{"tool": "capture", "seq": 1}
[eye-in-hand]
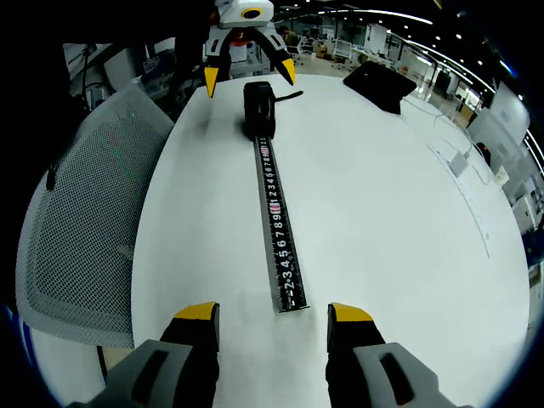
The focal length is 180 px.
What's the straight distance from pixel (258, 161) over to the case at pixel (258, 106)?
I'd say 88 millimeters.
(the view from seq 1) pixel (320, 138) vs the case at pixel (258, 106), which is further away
It would be pixel (320, 138).
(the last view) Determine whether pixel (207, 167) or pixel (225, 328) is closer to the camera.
Pixel (225, 328), I think.
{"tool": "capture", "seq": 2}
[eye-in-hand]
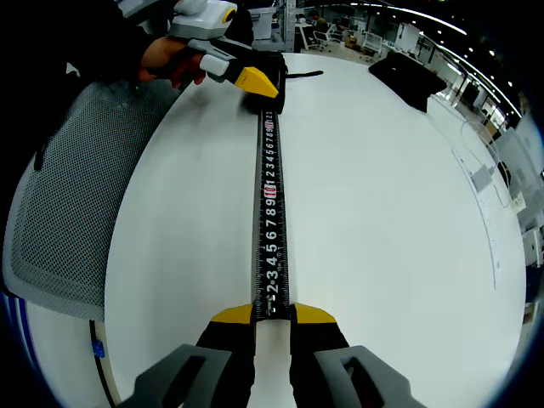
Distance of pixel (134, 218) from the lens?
I'd estimate 157 millimeters.
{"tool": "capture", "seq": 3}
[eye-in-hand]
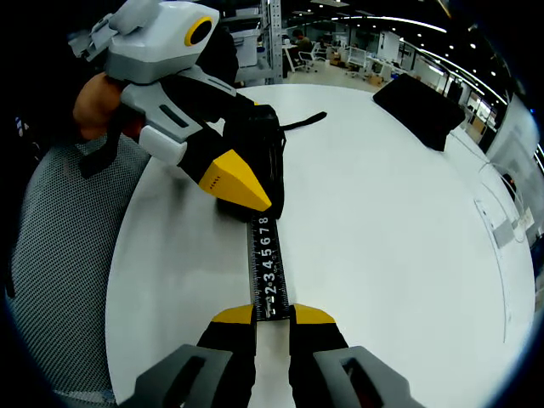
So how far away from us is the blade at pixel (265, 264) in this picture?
120 millimeters from the camera.
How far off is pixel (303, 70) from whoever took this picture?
Its depth is about 2748 millimeters.
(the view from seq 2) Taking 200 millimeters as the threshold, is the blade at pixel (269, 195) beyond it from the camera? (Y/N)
N.
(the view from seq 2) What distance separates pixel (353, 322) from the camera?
Looks like 117 millimeters.
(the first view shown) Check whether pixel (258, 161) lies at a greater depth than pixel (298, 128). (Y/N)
N.
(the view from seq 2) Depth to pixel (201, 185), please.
It's 172 millimeters away.
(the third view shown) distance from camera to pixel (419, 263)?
It's roughly 135 millimeters from the lens.
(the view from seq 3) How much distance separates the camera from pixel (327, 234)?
Roughly 161 millimeters from the viewpoint.
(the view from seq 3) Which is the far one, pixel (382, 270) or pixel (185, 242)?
Probably pixel (185, 242).
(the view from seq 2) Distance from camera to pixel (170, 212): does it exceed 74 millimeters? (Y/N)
Y.
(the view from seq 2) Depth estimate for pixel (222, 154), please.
190 millimeters or so.
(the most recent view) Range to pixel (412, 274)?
About 131 millimeters from the camera.
